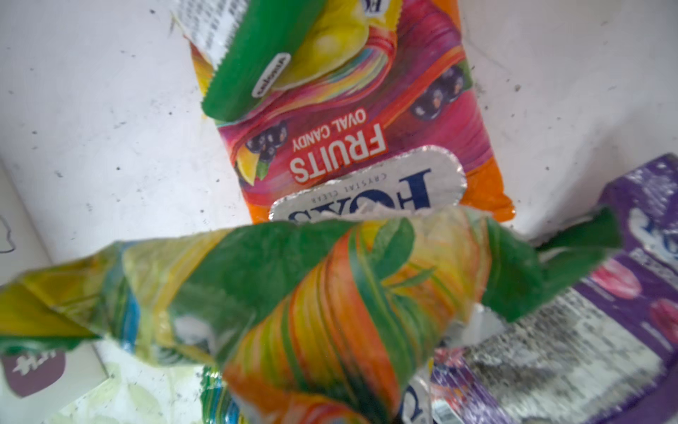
The distance between the lens and the spot at (259,164) is 4.7 inches.
With the spot at (441,155) set to zero depth, the spot at (163,137) sits at 2.2 inches.
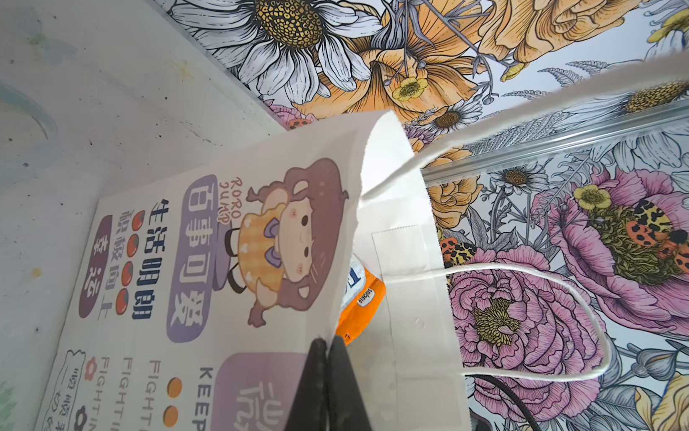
The distance between the lens and the spot at (17,139) is 8.0 inches.
With the spot at (13,428) set to zero depth, the spot at (457,17) sits at 9.0 inches.
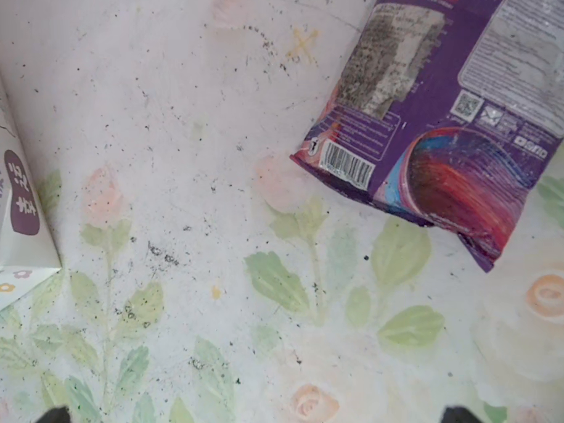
The distance between the lens and the spot at (443,111) is 8.5 inches.
With the spot at (561,81) set to zero depth, the spot at (347,277) sits at 2.3 inches.
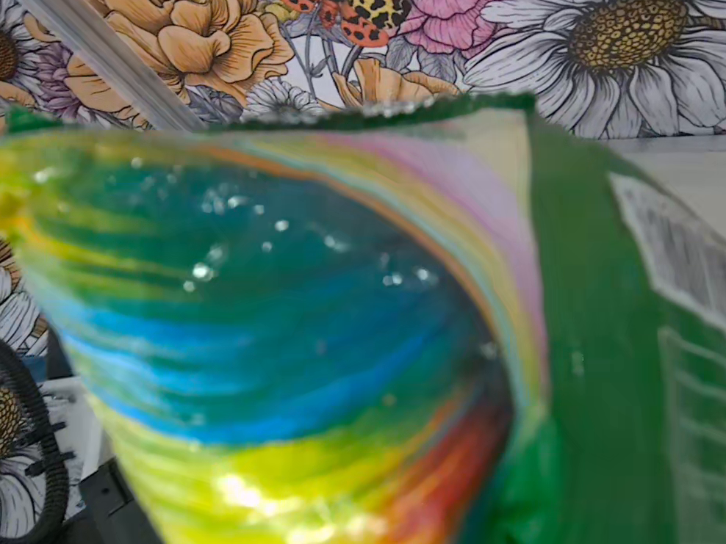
The distance between the lens and the spot at (674,93) is 19.3 inches.
With the spot at (648,107) set to zero depth, the spot at (42,80) sits at 5.6 inches.
